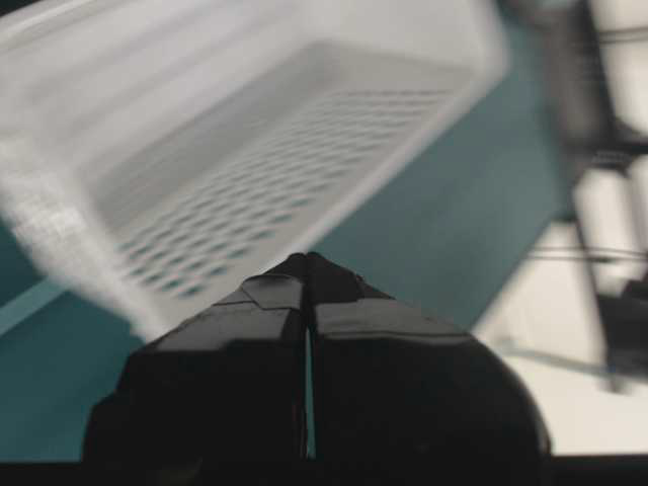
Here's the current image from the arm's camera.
Prompt: Which is nearest the camera out of the spot at (491, 195) and the spot at (277, 199)?
(a) the spot at (277, 199) (b) the spot at (491, 195)
Response: a

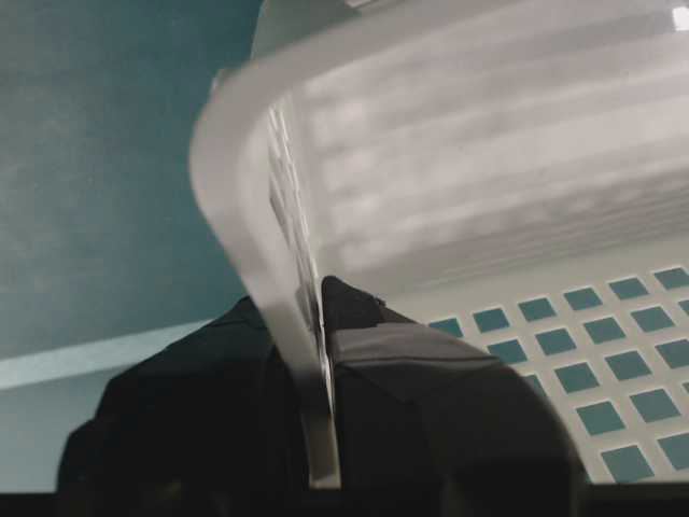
Prompt: Which is nearest the camera out of the spot at (153, 29) and the spot at (516, 233)?
(a) the spot at (153, 29) (b) the spot at (516, 233)
Response: a

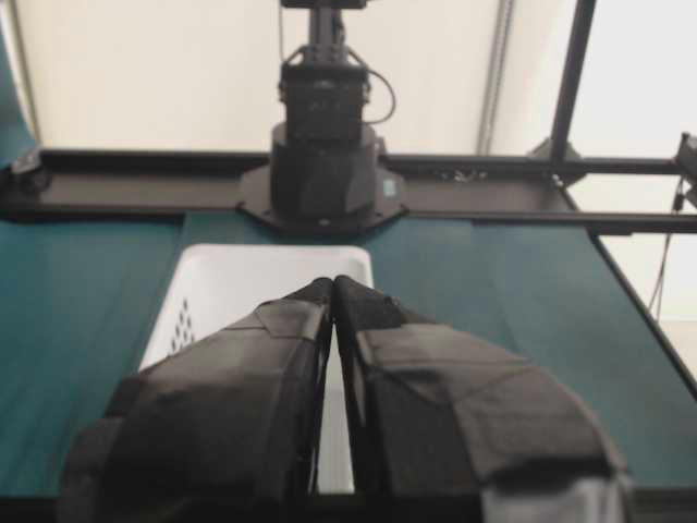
Prompt: Which is nearest the camera out of the spot at (170, 328) and the spot at (123, 222)?
(a) the spot at (123, 222) (b) the spot at (170, 328)
Response: b

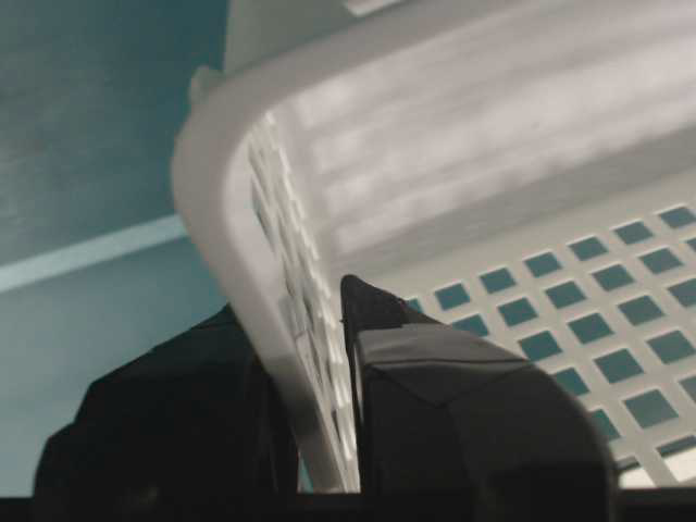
Prompt: Which is nearest the camera out of the spot at (97, 324) and the spot at (128, 17)?
(a) the spot at (128, 17) (b) the spot at (97, 324)
Response: a

